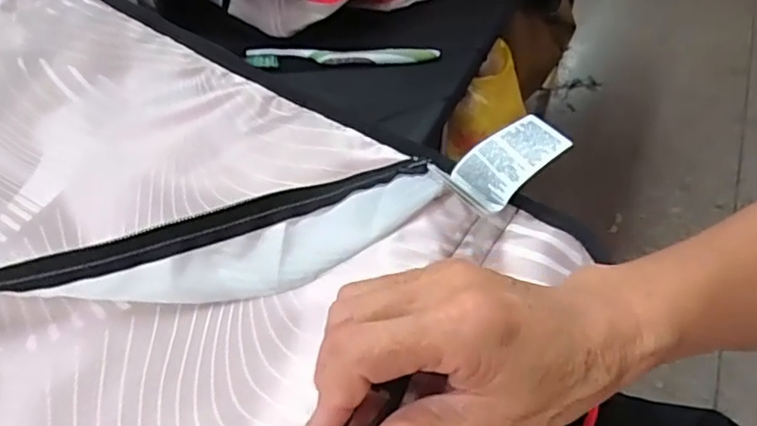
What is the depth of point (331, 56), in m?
0.585
